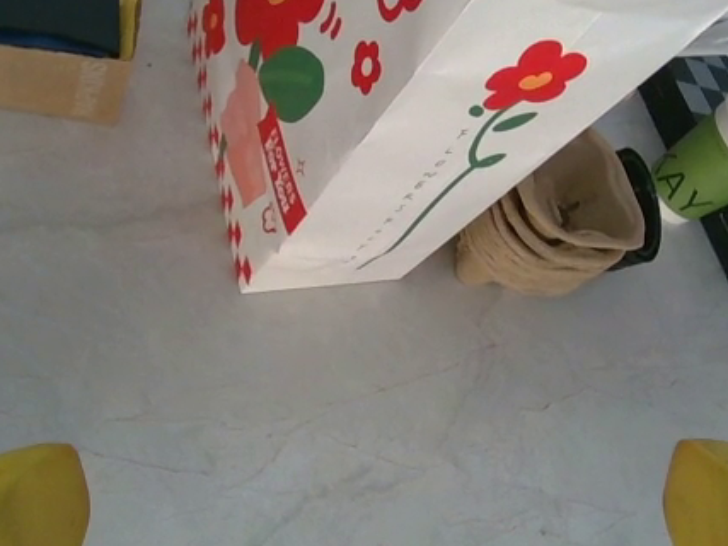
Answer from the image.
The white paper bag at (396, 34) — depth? It's about 23.9 cm away.
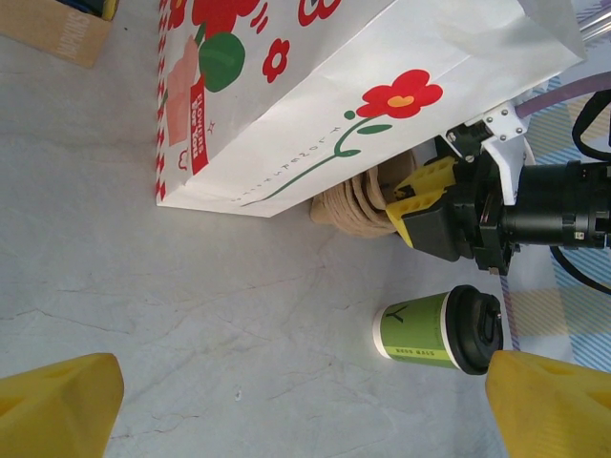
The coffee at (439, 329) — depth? It's about 36.4 cm away.
